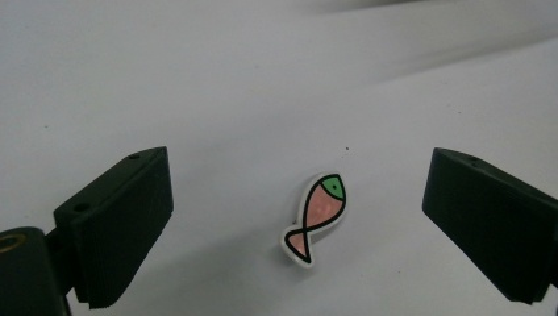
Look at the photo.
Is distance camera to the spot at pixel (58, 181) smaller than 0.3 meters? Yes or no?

Yes

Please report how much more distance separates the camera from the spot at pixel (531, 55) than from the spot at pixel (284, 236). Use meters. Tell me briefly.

0.127 meters farther.

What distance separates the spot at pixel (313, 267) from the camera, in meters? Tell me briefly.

Roughly 0.141 meters.

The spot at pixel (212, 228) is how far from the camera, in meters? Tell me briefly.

Estimated at 0.139 meters.

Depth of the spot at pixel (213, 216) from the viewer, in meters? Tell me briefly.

It's about 0.141 meters away.

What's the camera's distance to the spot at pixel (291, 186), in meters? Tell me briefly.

That's 0.156 meters.

